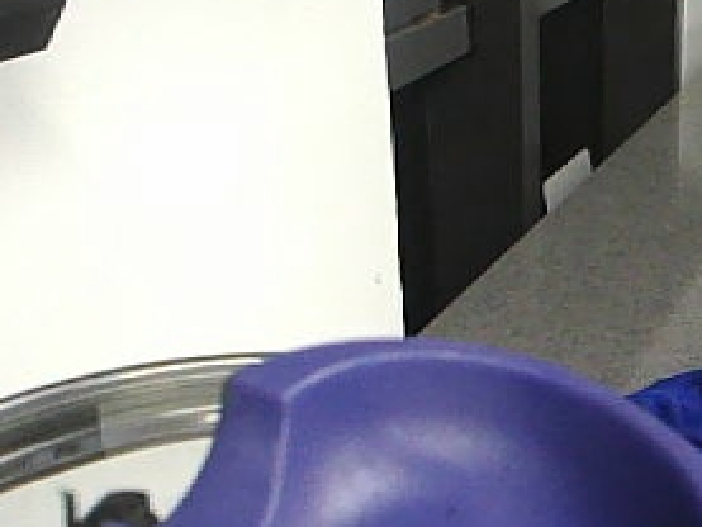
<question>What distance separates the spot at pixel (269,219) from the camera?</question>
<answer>I'd estimate 0.738 metres.</answer>
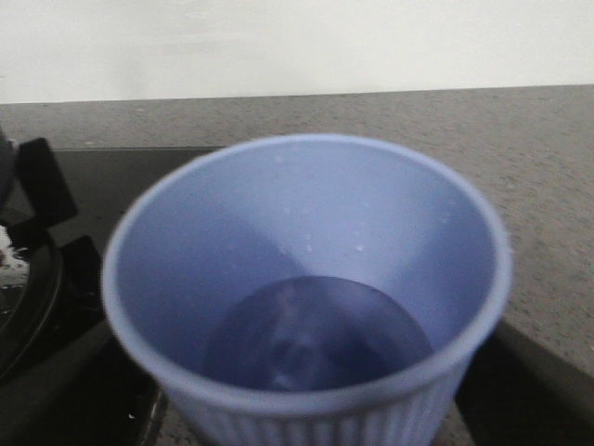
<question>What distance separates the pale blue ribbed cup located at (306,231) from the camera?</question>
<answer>I'd estimate 0.135 metres.</answer>
